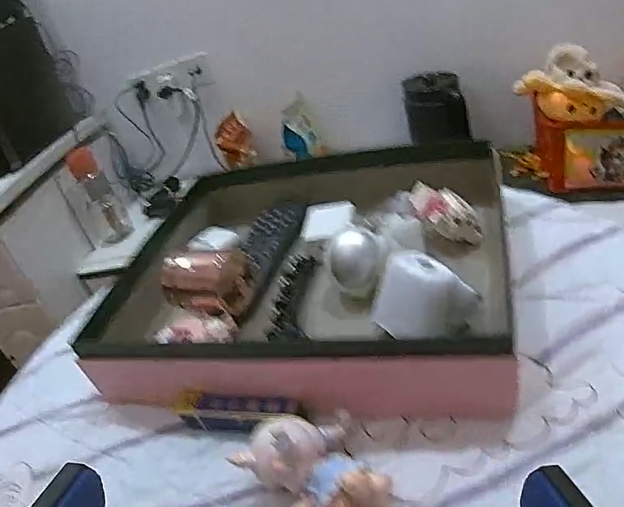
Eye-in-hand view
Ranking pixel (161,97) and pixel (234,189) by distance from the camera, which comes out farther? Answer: Pixel (161,97)
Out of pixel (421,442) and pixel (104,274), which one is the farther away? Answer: Pixel (104,274)
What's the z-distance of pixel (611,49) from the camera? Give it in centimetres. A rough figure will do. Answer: Around 96 centimeters
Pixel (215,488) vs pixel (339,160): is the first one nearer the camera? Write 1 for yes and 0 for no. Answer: 1
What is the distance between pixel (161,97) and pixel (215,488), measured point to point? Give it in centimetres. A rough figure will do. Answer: Around 119 centimeters
